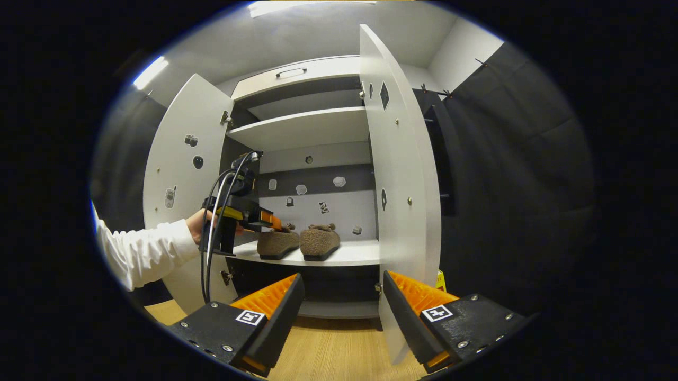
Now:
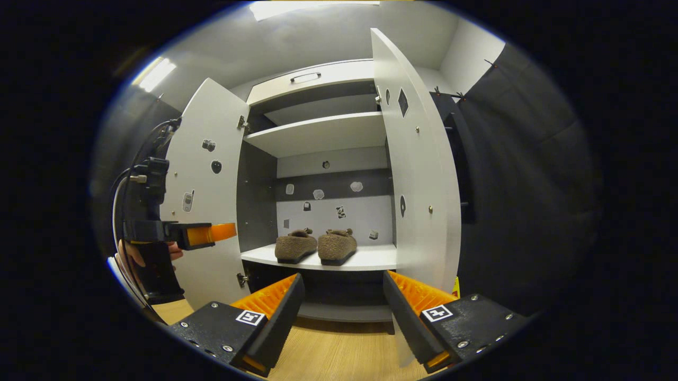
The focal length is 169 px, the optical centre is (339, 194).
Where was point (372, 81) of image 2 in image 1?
[357, 77]
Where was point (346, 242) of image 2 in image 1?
[328, 237]
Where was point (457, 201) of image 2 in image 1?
[436, 193]
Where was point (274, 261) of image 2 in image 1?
[257, 258]
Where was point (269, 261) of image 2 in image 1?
[252, 257]
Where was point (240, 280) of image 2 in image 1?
[224, 277]
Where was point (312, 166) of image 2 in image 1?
[295, 162]
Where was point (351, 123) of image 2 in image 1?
[334, 117]
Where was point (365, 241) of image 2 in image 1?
[349, 236]
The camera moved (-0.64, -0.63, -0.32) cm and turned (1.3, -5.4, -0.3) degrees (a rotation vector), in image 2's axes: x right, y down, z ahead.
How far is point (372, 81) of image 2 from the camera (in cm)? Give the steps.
In image 1: (357, 77)
Lens distortion: too large to triangulate
Depth ≈ 43.1 cm
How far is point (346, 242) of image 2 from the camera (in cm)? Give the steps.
In image 1: (328, 237)
Lens distortion: too large to triangulate
Depth ≈ 43.1 cm
